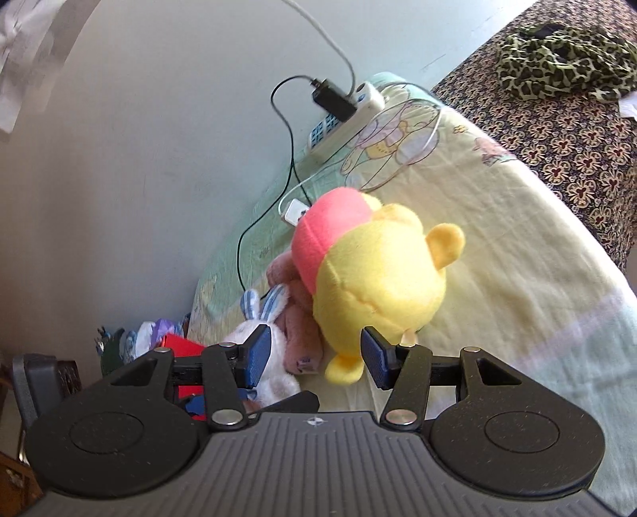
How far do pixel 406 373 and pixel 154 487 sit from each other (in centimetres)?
6.9

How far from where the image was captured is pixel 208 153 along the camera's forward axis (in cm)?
61.6

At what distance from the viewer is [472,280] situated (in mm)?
206

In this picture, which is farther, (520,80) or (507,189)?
(520,80)

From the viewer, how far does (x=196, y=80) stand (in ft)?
1.63

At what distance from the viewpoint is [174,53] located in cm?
44.4

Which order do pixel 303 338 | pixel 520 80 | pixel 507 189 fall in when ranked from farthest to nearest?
pixel 520 80
pixel 303 338
pixel 507 189

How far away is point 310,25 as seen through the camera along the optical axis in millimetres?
451

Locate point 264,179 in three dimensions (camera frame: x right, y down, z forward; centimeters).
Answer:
(-12.5, -18.9, 68.2)

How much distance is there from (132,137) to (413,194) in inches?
24.57

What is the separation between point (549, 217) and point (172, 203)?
2.489 feet

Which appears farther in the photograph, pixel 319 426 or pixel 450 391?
pixel 450 391

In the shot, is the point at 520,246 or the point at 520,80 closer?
the point at 520,246

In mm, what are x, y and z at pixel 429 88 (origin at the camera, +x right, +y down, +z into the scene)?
(256, -388, 563)

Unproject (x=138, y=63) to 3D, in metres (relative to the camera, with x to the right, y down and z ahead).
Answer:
(-0.375, -0.409, 0.435)

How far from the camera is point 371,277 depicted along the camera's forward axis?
0.625 ft

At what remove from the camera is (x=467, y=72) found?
48.6 centimetres

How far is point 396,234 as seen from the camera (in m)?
0.20

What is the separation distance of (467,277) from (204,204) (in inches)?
25.79

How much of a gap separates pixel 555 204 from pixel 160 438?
25.7 cm

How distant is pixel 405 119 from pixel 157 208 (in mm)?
631

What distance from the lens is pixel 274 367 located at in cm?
27.0

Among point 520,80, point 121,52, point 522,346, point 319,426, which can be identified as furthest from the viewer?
point 121,52
